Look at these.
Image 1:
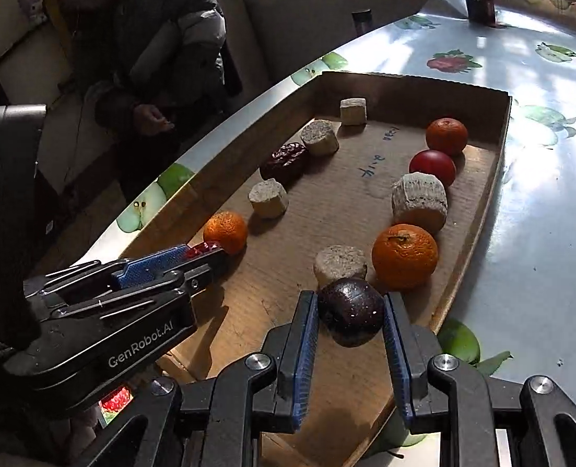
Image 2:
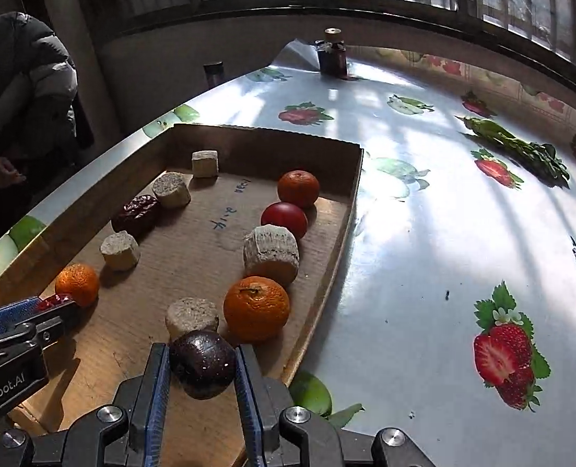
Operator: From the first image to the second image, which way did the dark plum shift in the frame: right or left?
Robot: left
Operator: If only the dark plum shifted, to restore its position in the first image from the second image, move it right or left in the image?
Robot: right
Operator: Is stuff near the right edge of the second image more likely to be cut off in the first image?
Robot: yes
